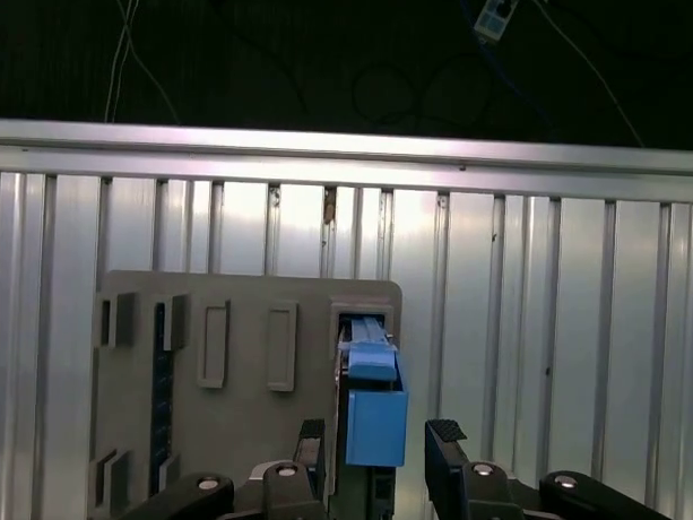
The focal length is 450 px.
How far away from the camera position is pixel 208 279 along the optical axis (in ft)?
1.01

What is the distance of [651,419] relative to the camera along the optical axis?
0.32 m

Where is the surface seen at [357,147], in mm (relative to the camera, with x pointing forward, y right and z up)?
(317, 8, 79)

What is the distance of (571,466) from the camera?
0.32m

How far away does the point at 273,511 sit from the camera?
9.5cm

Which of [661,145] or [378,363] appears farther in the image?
[661,145]

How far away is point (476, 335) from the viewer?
31.8 cm

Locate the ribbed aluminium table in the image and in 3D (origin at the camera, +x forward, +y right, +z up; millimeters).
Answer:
(555,362), at (317, 150, -73)

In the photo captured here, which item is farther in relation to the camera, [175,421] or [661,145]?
[661,145]

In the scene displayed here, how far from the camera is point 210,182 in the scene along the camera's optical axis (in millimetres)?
319

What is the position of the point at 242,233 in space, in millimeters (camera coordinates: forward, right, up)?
(318, -73, 19)

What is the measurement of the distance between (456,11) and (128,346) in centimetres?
117.3

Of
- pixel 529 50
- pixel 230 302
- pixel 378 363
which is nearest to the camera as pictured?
pixel 378 363

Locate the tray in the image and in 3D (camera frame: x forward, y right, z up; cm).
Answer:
(240, 441), at (30.8, -7.3, -12.6)

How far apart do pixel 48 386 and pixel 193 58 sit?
3.470 ft

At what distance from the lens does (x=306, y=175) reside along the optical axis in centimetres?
31.9

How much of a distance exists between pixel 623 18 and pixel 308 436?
1423 millimetres

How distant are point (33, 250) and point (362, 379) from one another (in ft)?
0.93

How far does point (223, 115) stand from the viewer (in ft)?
3.81
